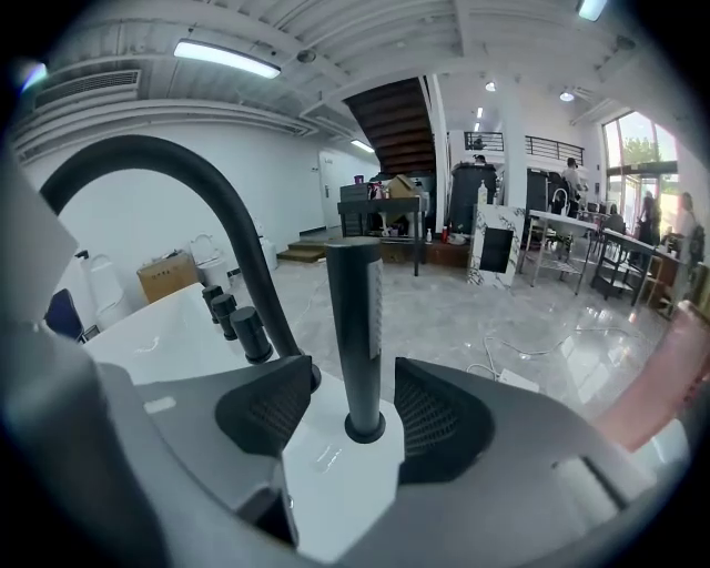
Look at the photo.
1. How far away does the spot at (428,282) sit from the point where this was shot (meters)?
Roughly 1.69 m.
2. Compare the depth of the spot at (437,240) and the spot at (322,150); which is closer to the camera?
The spot at (437,240) is nearer the lens.
3. what depth is the spot at (331,408) at
Give it in meters.
Close to 0.17 m.
4. Which has the lower depth value, the spot at (397,161) or the spot at (302,290)?
The spot at (302,290), it seems.
5. From the camera, how far is the spot at (292,169) (meters)?
The spot at (292,169) sits about 3.07 m away.
